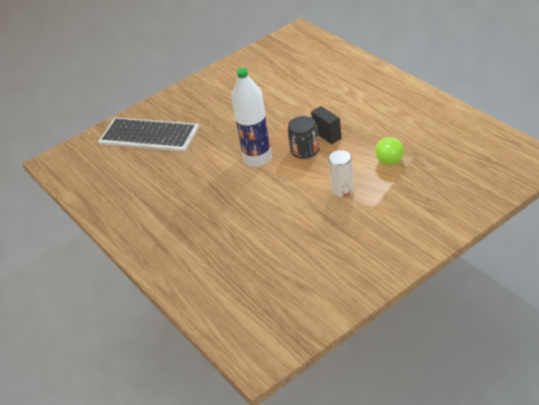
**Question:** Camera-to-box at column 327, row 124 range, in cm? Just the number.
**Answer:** 251

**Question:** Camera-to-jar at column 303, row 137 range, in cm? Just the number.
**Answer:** 245

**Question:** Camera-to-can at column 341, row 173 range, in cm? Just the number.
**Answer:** 230

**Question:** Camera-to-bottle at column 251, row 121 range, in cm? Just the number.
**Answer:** 241

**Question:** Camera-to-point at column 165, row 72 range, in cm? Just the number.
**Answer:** 414

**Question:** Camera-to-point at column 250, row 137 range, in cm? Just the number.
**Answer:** 245

